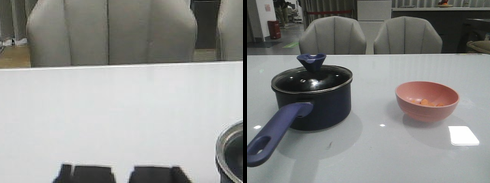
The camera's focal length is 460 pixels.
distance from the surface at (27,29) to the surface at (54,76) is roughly 0.456 m
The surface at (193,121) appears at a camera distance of 0.651 m.
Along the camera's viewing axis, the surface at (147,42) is 1.362 m out.
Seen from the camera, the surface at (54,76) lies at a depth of 0.848 m.
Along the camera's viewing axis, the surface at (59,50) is 1.308 m out.
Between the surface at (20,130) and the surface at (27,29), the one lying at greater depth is the surface at (27,29).
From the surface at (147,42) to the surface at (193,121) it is 0.735 m.
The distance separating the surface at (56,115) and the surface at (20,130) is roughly 0.065 m.
